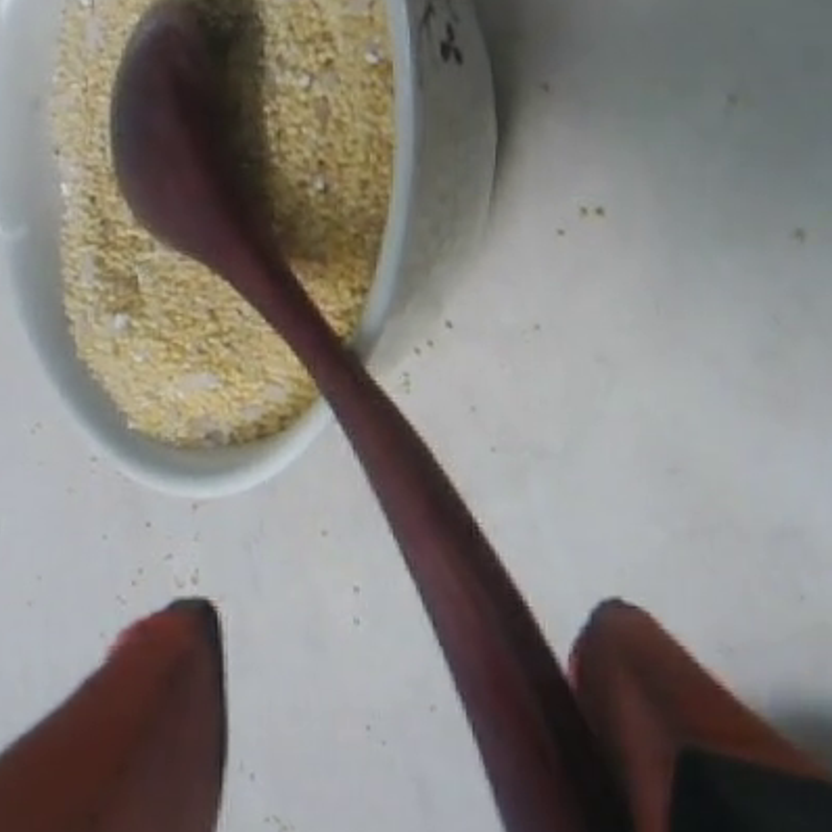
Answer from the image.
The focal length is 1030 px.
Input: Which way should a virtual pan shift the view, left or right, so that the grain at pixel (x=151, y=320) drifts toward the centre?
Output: left
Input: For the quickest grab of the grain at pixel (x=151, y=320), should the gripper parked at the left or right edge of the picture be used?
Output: left
